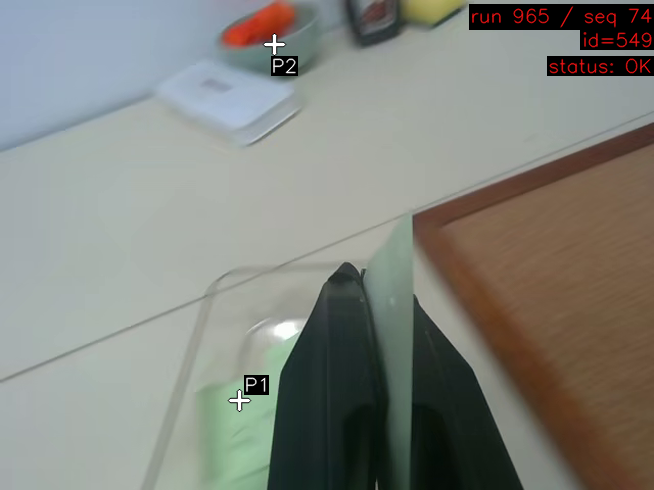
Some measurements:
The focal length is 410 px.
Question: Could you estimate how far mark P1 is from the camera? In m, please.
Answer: Approximately 0.202 m

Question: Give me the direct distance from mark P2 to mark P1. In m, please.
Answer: Approximately 0.394 m

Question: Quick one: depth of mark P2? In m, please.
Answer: Approximately 0.449 m

